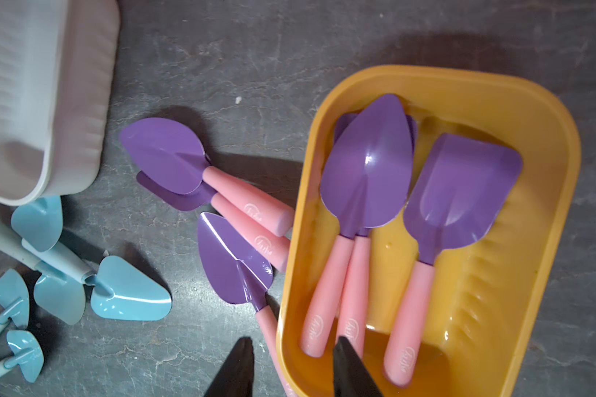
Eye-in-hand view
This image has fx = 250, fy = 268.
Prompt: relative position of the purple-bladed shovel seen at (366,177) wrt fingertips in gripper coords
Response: 6.3 cm to the right, 2.0 cm up and 13.7 cm forward

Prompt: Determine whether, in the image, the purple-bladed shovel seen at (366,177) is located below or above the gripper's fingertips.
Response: above

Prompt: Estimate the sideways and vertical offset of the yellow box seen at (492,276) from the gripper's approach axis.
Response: 15.7 cm to the right and 3.9 cm down

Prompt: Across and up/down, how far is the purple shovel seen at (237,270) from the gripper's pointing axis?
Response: 6.0 cm to the left and 8.5 cm down

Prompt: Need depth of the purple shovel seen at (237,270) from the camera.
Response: 27.1 cm

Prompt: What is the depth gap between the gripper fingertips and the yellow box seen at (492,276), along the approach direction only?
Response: 9.0 cm

